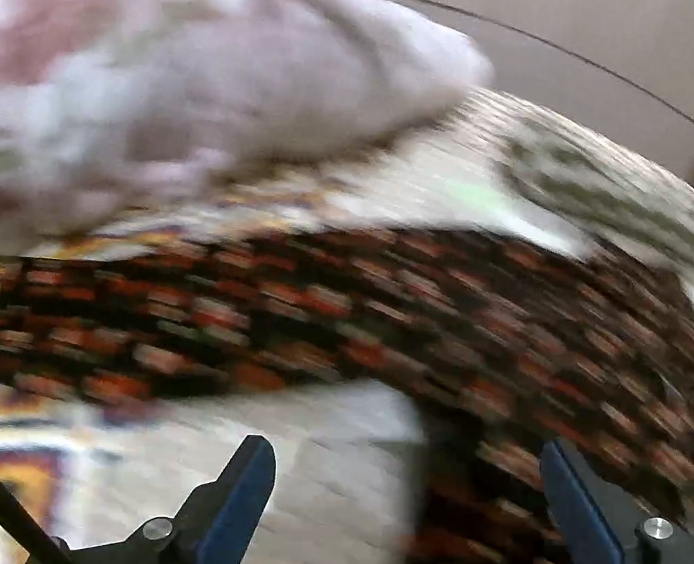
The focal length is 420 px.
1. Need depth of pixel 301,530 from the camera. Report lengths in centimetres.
18.9 cm
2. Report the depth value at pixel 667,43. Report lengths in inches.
55.1 in
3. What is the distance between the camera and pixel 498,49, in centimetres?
182.2 cm
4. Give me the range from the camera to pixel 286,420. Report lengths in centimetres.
24.0 cm
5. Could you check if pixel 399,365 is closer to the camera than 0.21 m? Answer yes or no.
No
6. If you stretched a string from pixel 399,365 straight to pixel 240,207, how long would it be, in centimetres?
23.5 cm
